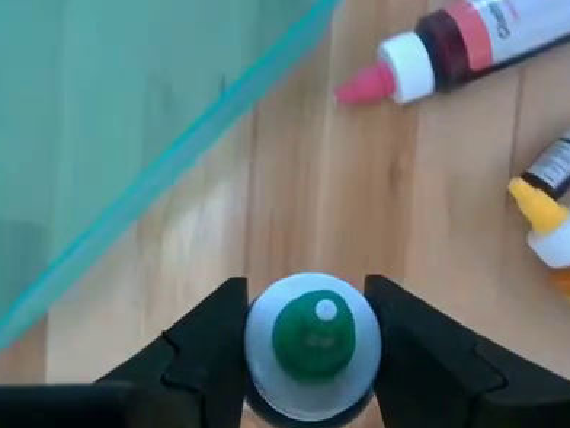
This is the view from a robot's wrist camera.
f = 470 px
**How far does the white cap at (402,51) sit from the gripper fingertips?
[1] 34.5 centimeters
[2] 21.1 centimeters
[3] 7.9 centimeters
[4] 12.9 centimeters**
[4] 12.9 centimeters

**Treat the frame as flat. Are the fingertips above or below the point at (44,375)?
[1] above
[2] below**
[1] above

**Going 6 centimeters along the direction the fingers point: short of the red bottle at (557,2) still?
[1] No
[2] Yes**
[2] Yes

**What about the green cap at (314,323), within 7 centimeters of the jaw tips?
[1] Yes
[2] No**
[1] Yes

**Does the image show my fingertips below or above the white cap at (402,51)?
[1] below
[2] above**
[1] below

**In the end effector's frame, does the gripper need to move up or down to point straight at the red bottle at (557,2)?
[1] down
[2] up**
[2] up

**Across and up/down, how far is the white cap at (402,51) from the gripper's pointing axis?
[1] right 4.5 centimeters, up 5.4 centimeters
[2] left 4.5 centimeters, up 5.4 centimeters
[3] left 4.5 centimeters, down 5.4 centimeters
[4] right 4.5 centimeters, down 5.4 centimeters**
[1] right 4.5 centimeters, up 5.4 centimeters

